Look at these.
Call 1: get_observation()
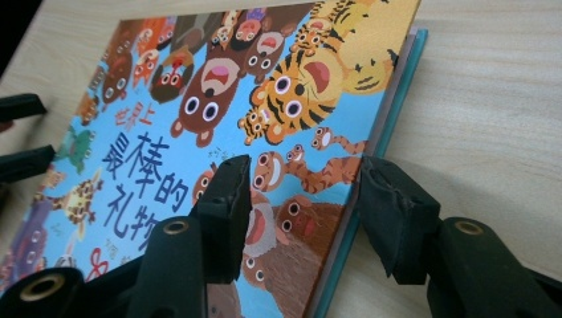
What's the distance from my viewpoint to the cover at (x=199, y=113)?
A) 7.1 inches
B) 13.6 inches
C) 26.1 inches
A
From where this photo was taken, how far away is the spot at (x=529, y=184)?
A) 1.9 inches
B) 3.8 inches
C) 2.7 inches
B
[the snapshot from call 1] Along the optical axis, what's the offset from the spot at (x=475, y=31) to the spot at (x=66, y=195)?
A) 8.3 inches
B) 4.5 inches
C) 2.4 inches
B
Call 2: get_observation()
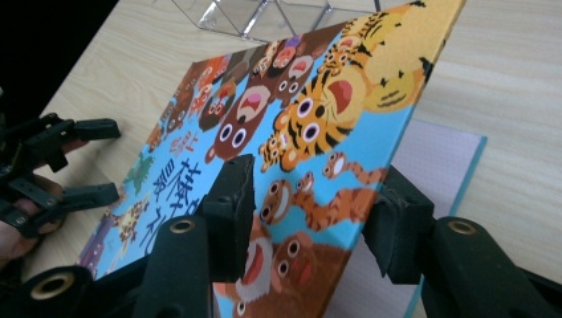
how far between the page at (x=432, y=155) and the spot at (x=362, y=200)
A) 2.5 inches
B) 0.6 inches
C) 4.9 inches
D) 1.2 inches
C
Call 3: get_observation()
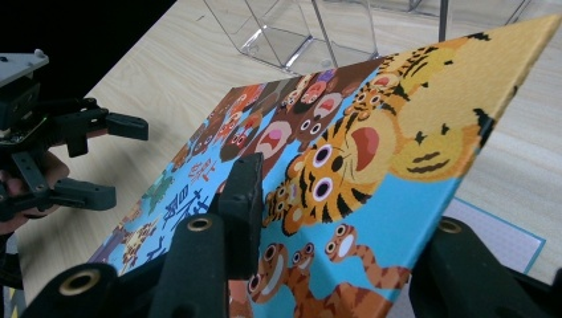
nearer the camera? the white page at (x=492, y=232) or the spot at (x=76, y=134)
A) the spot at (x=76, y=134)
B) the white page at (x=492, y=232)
B
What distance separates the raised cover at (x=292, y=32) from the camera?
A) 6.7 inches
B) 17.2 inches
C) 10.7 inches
C
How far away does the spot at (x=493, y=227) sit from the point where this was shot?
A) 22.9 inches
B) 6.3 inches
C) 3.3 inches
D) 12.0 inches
B
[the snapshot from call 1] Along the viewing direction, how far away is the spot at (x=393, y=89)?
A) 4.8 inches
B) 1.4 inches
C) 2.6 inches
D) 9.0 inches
A
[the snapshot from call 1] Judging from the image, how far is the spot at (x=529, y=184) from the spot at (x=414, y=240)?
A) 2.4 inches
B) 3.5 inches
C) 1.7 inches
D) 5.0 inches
A
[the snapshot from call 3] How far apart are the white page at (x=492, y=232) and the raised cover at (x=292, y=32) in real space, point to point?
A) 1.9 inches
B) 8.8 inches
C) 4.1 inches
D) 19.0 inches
B
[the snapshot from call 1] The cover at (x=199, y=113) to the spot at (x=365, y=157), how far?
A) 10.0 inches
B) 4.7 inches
B
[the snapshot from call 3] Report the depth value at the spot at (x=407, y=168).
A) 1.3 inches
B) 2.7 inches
B
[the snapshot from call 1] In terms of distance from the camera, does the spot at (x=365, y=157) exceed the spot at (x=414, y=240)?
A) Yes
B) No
A
